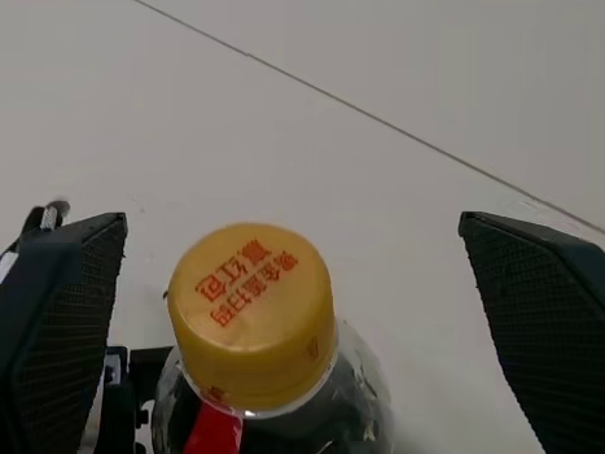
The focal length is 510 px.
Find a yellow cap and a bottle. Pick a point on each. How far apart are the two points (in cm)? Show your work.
Yellow cap: pixel (249, 300), depth ≈ 8.6 cm
Bottle: pixel (275, 401), depth ≈ 9.2 cm
Gap across the image ≈ 2.0 cm
Depth gap = 9.2 - 8.6 = 0.6 cm
Distance = √(gap across the image² + depth gap²) = √(2.0² + 0.6²) = 2.1 cm
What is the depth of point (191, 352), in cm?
8.7
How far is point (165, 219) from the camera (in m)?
0.305
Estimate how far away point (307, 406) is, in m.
0.103
